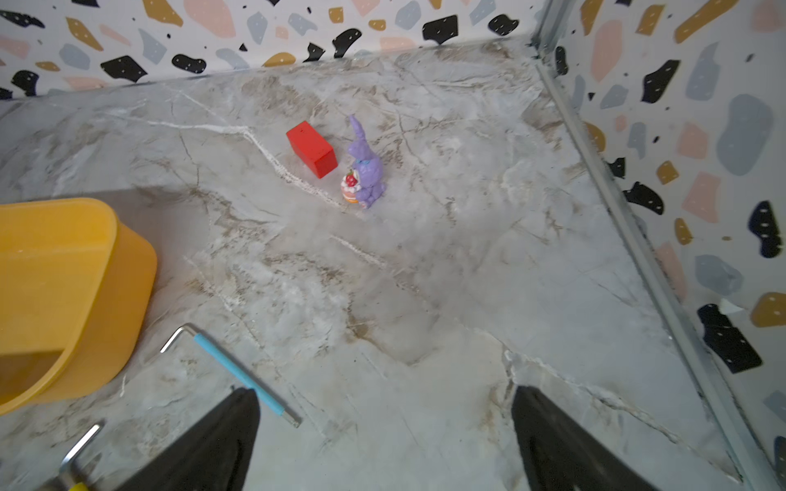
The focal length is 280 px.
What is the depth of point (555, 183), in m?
0.309
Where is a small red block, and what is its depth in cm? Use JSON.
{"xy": [312, 147], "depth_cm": 31.0}
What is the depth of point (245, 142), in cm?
35.6
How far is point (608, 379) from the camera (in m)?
0.230
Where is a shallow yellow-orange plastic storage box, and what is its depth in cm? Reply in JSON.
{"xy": [77, 264], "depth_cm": 29.0}
